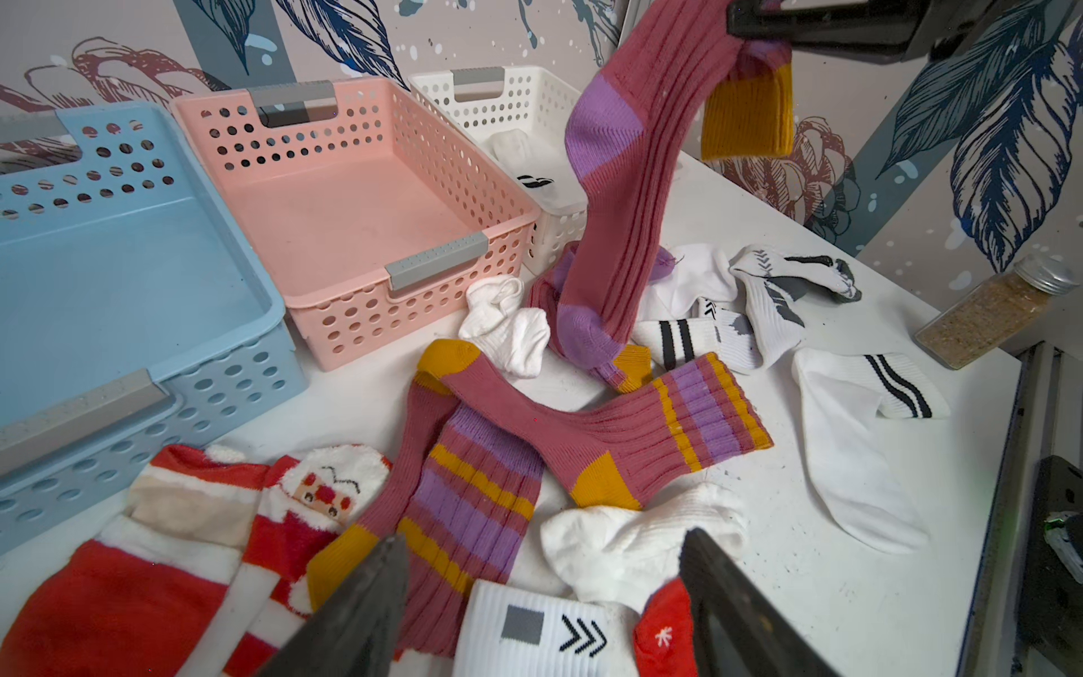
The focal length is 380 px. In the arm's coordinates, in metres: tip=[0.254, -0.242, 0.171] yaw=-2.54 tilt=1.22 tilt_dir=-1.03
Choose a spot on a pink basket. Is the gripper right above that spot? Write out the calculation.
Pink basket: pixel (378, 212)
Going straight down, the gripper lands at: (495, 628)
Offset right in the picture: about -0.154 m
Offset up in the picture: about 0.345 m
Picture right, in the arm's axes = (cos(yaw), sin(yaw)) = (cos(-2.54), sin(-2.54)) = (-0.824, -0.566)
Picture up, in the arm's axes = (-sin(yaw), cos(yaw)) = (0.566, -0.824)
Move = offset right * picture right + offset up * picture up = -0.154 * (-0.824, -0.566) + 0.345 * (0.566, -0.824) = (0.322, -0.197) m
Goal = tip + move = (0.254, -0.242) + (0.322, -0.197) = (0.576, -0.439) m
Length of the move = sqrt(0.322^2 + (-0.197)^2) = 0.377 m
Lined up (within 0.02 m)? 0.377 >= 0.02, so no
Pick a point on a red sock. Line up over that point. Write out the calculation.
Red sock: pixel (663, 631)
Going straight down, the gripper lands at: (495, 628)
Offset right in the picture: about 0.098 m
Offset up in the picture: about 0.002 m
Picture right, in the arm's axes = (cos(yaw), sin(yaw)) = (cos(-2.54), sin(-2.54)) = (-0.824, -0.566)
Picture up, in the arm's axes = (-sin(yaw), cos(yaw)) = (0.566, -0.824)
Move = offset right * picture right + offset up * picture up = 0.098 * (-0.824, -0.566) + 0.002 * (0.566, -0.824) = (-0.080, -0.057) m
Goal = tip + move = (0.254, -0.242) + (-0.080, -0.057) = (0.174, -0.299) m
Length of the move = sqrt((-0.080)^2 + (-0.057)^2) = 0.098 m
Lined up before the move (within 0.02 m)? 0.098 >= 0.02, so no
